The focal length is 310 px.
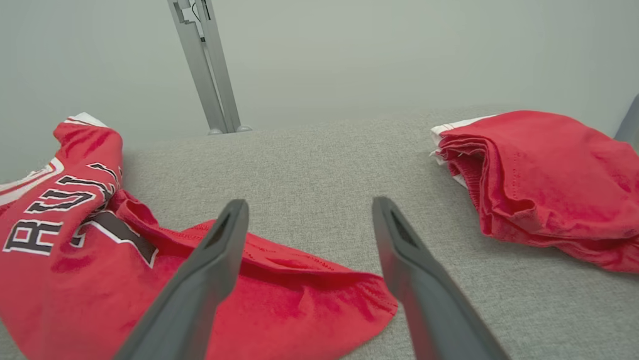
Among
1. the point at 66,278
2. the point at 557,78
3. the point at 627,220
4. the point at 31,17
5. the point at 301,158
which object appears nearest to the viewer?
the point at 66,278

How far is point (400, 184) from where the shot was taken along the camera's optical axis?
29.0 cm

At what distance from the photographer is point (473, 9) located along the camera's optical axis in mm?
605

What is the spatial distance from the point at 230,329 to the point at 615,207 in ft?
0.874

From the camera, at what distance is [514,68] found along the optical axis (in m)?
0.679

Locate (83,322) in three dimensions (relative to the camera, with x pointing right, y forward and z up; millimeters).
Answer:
(-129, 157, -78)

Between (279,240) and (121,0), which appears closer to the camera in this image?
(279,240)

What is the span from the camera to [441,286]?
75 mm

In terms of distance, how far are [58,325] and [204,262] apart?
5.87 inches

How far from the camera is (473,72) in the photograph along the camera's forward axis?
2.227ft

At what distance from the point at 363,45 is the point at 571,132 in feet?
1.476

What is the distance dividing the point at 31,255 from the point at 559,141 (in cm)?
37.9

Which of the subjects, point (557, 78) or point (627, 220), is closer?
point (627, 220)

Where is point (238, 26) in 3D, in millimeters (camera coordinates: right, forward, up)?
(-157, 591, 298)

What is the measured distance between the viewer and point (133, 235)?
0.207 metres

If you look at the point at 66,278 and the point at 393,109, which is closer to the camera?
the point at 66,278

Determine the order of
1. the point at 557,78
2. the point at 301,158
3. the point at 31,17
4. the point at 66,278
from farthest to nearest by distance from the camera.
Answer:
1. the point at 557,78
2. the point at 31,17
3. the point at 301,158
4. the point at 66,278

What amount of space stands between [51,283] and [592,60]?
3.124 feet

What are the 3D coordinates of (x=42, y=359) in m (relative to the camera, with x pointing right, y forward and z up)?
(-0.152, 0.153, -0.099)

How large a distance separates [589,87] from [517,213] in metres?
0.747

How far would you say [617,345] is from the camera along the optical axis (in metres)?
0.172

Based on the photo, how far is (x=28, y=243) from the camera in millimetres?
187

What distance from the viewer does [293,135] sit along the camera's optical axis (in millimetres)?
401
